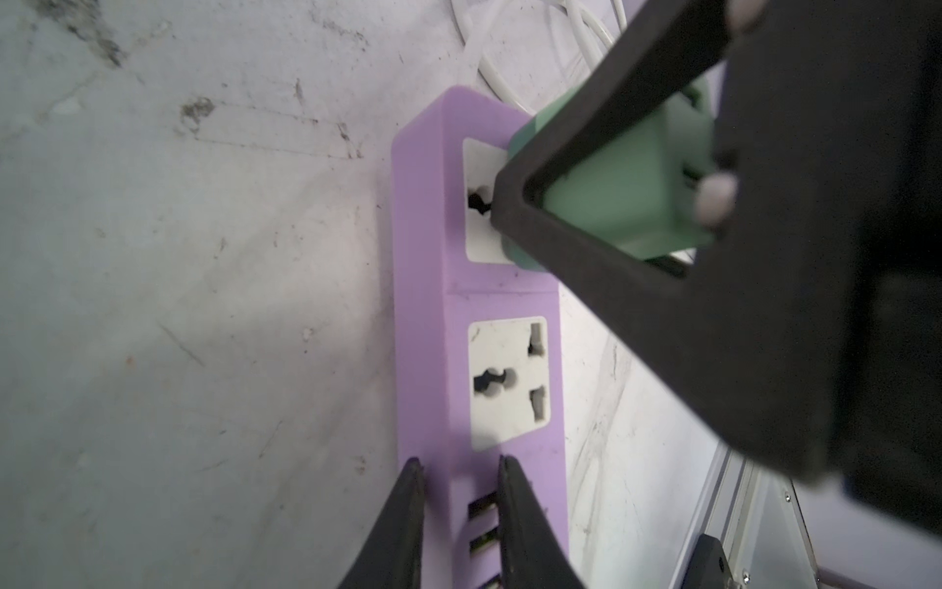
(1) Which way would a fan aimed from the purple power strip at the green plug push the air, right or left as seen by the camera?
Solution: Right
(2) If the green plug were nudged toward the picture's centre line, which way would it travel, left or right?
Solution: Left
